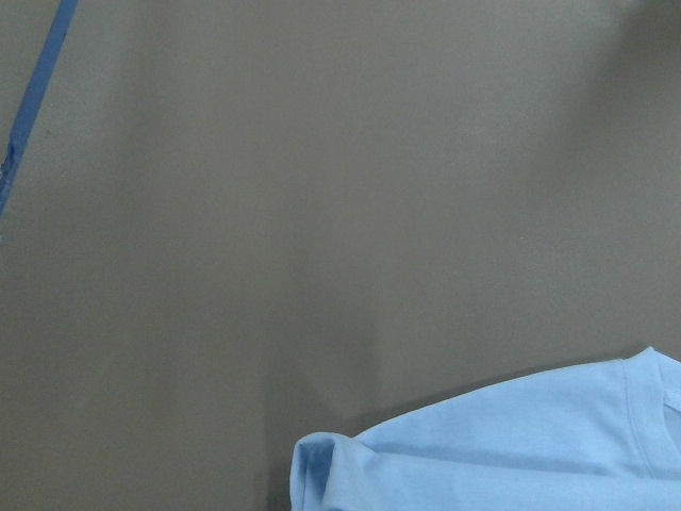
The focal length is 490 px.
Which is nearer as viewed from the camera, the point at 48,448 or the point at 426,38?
the point at 48,448

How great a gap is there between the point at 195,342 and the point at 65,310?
6.2 centimetres

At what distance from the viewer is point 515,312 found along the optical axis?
247 mm

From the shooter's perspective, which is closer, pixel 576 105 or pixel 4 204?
pixel 4 204

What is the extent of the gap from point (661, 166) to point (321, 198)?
7.67 inches

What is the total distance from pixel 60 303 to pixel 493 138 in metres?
0.238

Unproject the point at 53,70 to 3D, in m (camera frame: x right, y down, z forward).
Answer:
(-0.156, -0.102, 0.268)

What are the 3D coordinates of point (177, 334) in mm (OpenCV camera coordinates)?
(-76, 36, 231)

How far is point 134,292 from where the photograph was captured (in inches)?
9.25

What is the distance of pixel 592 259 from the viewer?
26.0cm

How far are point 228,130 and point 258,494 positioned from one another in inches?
7.08

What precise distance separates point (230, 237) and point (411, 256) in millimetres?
91

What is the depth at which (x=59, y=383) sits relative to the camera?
220 millimetres

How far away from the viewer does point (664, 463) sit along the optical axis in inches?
9.00

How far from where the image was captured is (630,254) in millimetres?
262

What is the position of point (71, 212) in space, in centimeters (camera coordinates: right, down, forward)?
(-13.3, -2.3, 24.5)

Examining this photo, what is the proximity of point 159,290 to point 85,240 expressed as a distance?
45 millimetres

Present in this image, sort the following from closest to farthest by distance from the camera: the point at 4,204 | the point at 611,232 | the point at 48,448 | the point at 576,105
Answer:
the point at 48,448 < the point at 4,204 < the point at 611,232 < the point at 576,105

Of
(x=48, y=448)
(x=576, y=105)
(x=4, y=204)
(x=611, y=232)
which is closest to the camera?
(x=48, y=448)

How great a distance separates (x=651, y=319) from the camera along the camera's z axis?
252 millimetres

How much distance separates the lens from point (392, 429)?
8.78 inches

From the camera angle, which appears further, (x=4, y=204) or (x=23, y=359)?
(x=4, y=204)

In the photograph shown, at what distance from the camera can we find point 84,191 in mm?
249
